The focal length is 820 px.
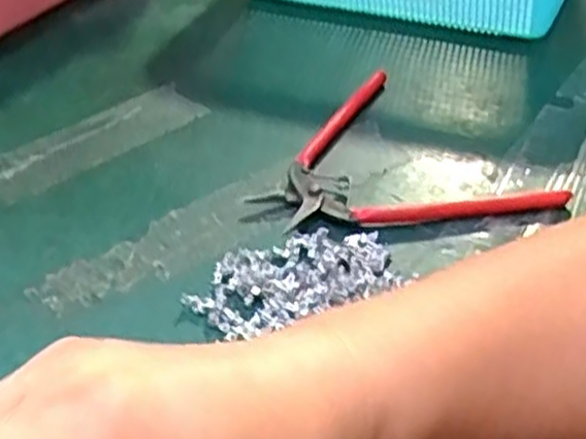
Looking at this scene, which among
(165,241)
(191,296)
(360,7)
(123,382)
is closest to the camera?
(123,382)

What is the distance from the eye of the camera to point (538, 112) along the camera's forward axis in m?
0.46

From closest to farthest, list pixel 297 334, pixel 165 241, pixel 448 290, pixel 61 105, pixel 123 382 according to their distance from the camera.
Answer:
pixel 123 382, pixel 297 334, pixel 448 290, pixel 165 241, pixel 61 105

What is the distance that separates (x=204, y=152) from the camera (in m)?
0.44

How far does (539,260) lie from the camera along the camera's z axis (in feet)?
0.87

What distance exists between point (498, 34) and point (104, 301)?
304 millimetres

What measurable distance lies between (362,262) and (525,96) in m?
0.17

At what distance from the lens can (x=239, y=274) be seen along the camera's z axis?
1.181 ft

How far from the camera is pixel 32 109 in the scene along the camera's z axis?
0.48 metres

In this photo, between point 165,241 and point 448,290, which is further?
point 165,241

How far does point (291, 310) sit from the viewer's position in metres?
0.34

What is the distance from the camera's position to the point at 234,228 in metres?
0.39

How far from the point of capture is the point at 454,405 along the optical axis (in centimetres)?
22.3

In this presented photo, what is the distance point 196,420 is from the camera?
18.3cm

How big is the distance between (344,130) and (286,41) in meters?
0.12

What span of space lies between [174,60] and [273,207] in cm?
16.4

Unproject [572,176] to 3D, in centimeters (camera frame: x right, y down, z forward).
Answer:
(14.0, -2.1, 40.7)

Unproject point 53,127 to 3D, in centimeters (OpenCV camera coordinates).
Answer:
(-13.7, -5.3, 46.8)

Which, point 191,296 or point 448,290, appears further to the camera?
point 191,296

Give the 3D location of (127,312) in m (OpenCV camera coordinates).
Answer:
(-0.071, 0.040, 0.352)

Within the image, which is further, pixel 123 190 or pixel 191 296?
pixel 123 190

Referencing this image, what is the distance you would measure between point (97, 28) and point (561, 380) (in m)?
0.42
